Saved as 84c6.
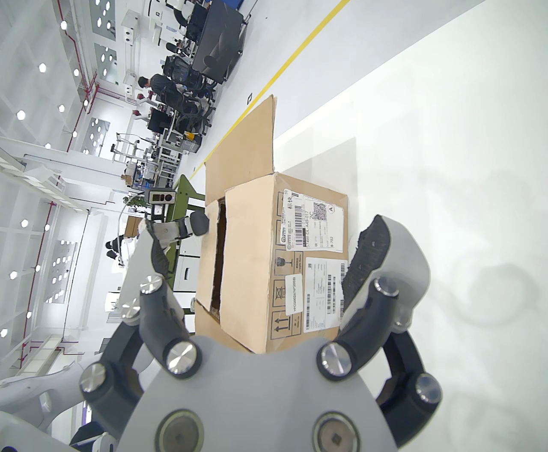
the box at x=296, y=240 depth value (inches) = 11
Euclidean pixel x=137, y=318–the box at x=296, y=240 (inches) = 9
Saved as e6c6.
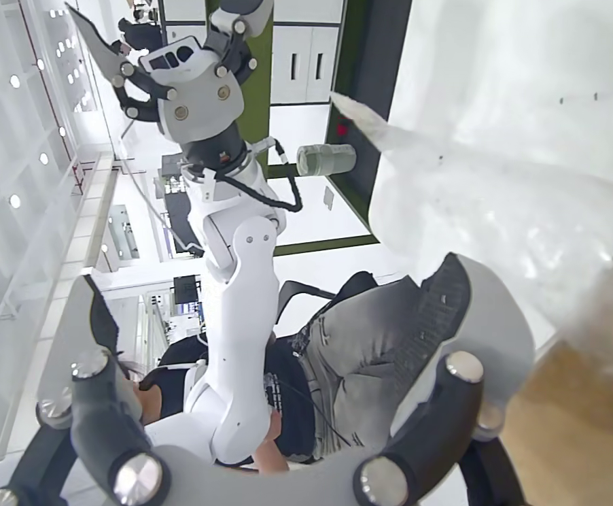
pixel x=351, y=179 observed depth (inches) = 35
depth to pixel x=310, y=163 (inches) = 32
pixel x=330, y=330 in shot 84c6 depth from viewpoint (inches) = 12
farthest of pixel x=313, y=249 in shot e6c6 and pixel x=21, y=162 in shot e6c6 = pixel x=21, y=162 in shot e6c6
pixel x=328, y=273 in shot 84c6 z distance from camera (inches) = 12
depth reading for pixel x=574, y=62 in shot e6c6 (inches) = 8
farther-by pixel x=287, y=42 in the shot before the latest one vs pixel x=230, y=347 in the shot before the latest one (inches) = 67
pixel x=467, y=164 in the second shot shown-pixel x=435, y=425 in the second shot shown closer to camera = pixel x=435, y=425 in the second shot shown
